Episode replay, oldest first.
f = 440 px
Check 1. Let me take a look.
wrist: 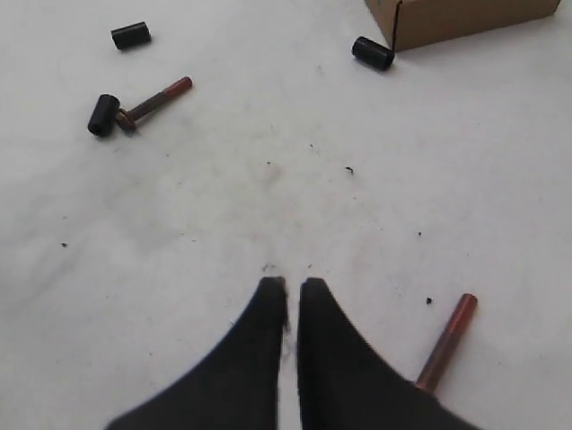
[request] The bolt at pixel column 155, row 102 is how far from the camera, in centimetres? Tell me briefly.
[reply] 37.9 cm or so.
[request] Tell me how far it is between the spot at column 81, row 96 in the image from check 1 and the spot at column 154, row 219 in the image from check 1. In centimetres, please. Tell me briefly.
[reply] approx 16.8 cm
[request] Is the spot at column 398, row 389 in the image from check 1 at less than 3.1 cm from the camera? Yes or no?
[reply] No.
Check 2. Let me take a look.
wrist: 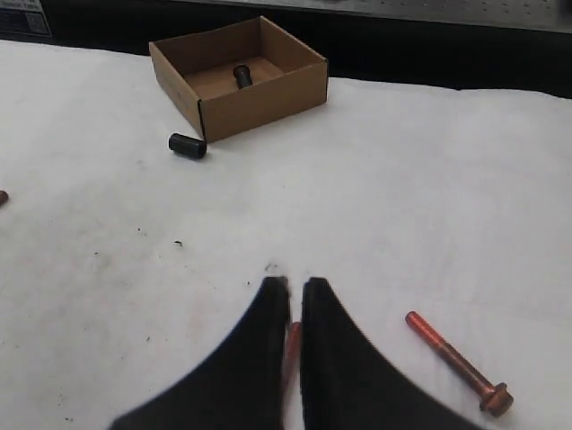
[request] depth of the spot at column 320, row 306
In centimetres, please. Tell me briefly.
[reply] Roughly 10.0 cm from the viewpoint.
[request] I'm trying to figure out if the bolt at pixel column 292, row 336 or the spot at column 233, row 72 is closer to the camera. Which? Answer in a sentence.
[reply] The closer one is the bolt at pixel column 292, row 336.
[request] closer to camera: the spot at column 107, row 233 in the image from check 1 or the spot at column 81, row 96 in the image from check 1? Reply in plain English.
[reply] The spot at column 107, row 233 in the image from check 1, I think.
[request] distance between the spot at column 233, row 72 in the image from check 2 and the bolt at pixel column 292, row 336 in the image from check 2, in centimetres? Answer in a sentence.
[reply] My estimate is 35.8 cm.
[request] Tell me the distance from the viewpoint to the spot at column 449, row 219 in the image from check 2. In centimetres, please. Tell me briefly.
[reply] Roughly 36.5 cm from the viewpoint.
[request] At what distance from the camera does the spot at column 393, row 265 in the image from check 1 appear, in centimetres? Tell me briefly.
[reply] 28.3 cm, roughly.
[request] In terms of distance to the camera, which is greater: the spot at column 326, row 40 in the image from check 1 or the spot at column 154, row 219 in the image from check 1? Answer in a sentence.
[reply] The spot at column 326, row 40 in the image from check 1 is further.
